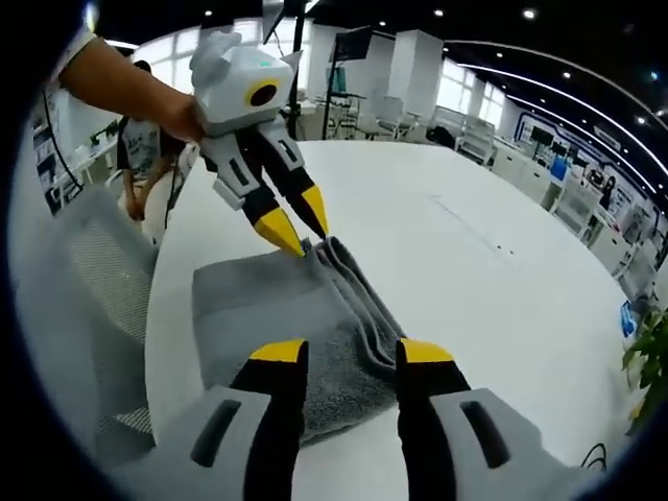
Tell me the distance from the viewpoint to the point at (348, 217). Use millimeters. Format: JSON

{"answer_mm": 390}

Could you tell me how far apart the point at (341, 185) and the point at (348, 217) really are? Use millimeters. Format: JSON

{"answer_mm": 133}

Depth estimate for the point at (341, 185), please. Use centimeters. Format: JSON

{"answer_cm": 49}

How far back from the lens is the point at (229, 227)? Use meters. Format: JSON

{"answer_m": 0.34}

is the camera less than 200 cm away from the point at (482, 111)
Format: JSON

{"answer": false}

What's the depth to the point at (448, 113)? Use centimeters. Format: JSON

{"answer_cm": 235}

